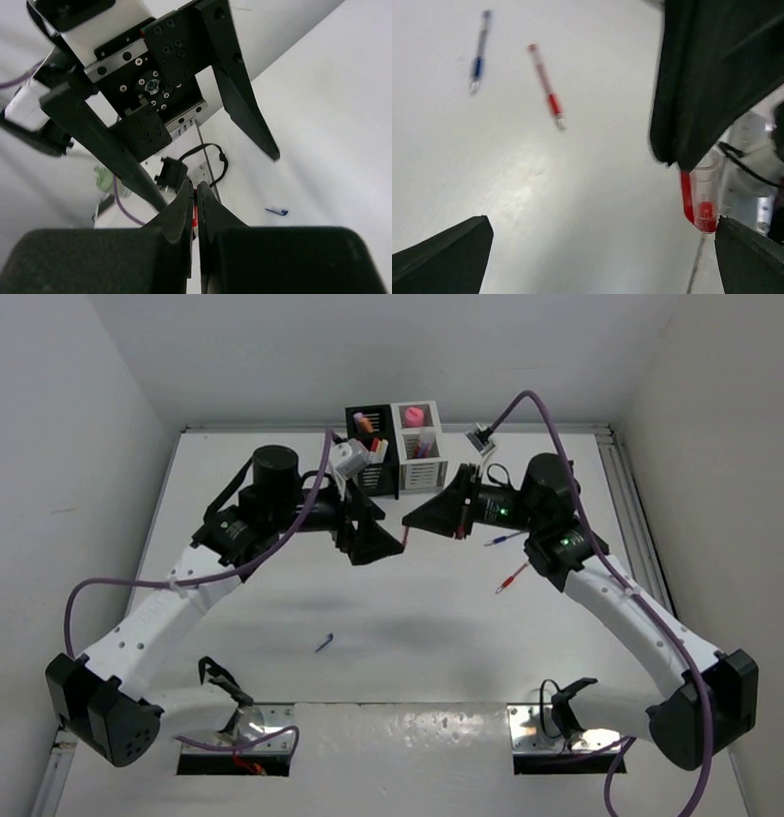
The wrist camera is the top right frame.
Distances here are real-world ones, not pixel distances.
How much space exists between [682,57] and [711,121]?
0.073ft

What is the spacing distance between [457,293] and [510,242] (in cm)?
33.1

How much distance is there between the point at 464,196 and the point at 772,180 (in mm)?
413

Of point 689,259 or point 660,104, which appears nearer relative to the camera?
point 660,104

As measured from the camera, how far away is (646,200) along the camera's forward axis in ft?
1.69

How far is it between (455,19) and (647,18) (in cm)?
30.6

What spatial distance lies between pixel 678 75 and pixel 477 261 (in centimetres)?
9.4

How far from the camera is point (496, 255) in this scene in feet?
1.42

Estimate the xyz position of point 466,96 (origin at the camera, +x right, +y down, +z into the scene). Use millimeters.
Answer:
(-152, -62, 510)

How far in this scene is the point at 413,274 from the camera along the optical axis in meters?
0.10

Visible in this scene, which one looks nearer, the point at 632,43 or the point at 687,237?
the point at 687,237

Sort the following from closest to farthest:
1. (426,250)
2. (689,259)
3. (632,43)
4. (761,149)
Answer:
(426,250)
(689,259)
(761,149)
(632,43)

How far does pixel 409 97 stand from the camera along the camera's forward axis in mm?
488

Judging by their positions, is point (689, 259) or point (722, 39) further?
point (689, 259)

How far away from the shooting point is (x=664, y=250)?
0.49 meters

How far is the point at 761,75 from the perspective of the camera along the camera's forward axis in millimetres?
143

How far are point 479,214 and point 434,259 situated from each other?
35.3 centimetres

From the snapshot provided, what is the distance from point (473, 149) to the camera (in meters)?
0.48

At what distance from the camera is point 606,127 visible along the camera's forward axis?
1.802 ft

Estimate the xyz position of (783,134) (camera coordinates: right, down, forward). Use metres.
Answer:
(0.242, -0.016, 0.470)

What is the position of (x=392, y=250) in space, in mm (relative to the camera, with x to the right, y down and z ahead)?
(-200, 106, 407)

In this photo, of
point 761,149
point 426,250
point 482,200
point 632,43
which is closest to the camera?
point 426,250

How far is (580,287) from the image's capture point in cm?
43.9
